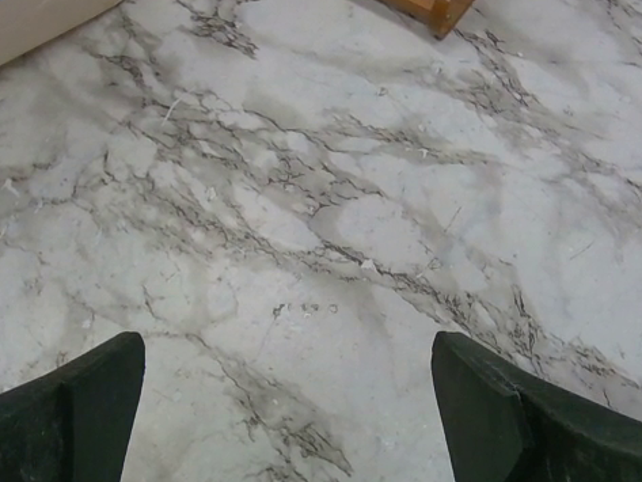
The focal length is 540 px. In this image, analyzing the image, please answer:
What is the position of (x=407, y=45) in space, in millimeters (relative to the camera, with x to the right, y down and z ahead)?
(65, -146, 412)

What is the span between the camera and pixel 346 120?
15.51 inches

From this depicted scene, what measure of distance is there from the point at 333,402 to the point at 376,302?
69 millimetres

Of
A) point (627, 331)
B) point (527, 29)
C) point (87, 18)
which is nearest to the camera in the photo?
point (627, 331)

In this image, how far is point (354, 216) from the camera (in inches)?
14.44

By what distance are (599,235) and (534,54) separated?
0.144 m

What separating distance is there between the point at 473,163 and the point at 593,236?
9.1 cm

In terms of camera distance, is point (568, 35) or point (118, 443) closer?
point (118, 443)

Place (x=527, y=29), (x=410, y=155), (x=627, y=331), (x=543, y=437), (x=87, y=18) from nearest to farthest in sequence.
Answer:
(x=543, y=437) → (x=627, y=331) → (x=410, y=155) → (x=527, y=29) → (x=87, y=18)

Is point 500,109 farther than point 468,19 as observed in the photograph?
No

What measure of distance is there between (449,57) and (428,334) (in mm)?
209

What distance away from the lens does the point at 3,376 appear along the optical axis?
1.141 feet

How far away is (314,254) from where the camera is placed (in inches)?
14.16

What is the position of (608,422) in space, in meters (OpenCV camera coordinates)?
(0.045, 0.028, 0.081)

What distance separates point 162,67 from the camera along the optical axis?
0.425 metres

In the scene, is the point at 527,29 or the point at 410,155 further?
the point at 527,29

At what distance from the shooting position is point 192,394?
0.333 m

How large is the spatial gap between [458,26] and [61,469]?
0.408m

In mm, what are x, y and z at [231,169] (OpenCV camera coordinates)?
(-65, -51, 388)

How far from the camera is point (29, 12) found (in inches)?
14.99

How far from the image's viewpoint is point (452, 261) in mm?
349

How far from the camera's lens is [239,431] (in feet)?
1.058

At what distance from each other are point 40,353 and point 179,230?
0.411ft
